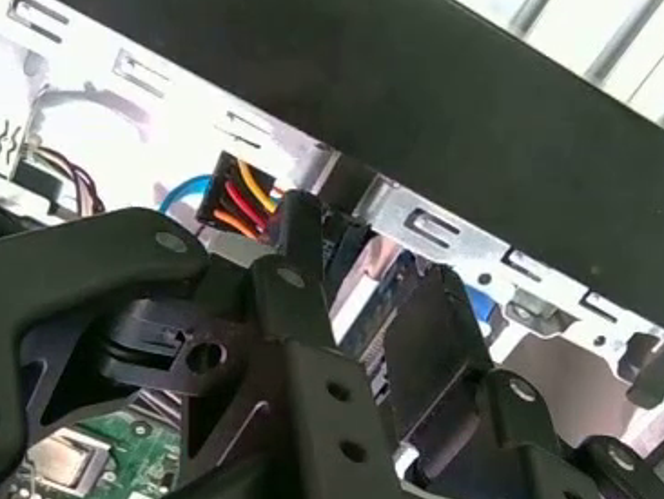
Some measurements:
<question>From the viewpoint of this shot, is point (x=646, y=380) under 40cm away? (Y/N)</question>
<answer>Y</answer>
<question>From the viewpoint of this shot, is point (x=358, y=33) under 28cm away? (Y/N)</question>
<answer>Y</answer>
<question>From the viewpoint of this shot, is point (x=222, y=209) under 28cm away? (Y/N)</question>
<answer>Y</answer>
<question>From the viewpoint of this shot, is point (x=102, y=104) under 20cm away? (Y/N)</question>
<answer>N</answer>
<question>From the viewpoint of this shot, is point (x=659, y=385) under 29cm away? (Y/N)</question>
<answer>Y</answer>
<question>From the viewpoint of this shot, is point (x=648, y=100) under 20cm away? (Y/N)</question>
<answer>N</answer>
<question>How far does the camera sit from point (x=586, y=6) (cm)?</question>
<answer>The image puts point (x=586, y=6) at a depth of 30cm.</answer>
